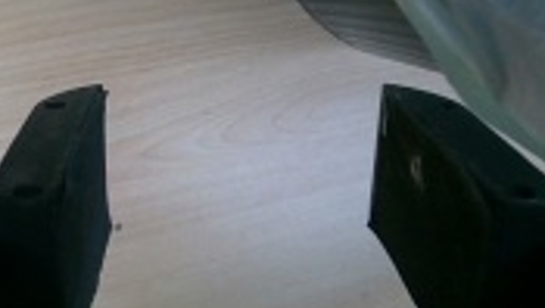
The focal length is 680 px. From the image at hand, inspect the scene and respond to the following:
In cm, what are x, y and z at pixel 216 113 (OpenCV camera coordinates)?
(-3.2, -2.3, 37.9)

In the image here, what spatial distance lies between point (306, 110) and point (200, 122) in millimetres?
62

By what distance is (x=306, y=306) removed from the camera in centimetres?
42.2

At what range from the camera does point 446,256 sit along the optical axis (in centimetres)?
8.8

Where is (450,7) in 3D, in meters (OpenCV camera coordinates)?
(0.042, -0.035, 0.167)

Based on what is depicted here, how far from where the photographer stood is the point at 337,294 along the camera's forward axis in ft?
1.399

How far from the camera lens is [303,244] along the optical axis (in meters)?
0.413

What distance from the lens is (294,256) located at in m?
0.412

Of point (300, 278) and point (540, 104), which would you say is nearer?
point (540, 104)

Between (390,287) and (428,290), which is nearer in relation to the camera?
(428,290)

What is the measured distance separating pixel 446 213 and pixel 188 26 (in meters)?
0.295

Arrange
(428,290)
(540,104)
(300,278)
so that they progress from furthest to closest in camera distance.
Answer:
(300,278), (540,104), (428,290)

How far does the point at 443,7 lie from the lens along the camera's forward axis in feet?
0.562

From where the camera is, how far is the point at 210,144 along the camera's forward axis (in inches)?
15.04

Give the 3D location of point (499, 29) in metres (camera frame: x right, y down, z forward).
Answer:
(0.048, -0.027, 0.150)

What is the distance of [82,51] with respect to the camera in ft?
1.147

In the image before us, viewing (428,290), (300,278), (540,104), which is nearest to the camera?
(428,290)

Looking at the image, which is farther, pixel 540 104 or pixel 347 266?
pixel 347 266

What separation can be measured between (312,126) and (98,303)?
160 millimetres

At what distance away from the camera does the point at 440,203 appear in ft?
0.291

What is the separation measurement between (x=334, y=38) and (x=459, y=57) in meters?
0.219

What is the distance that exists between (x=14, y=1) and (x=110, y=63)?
0.060 metres
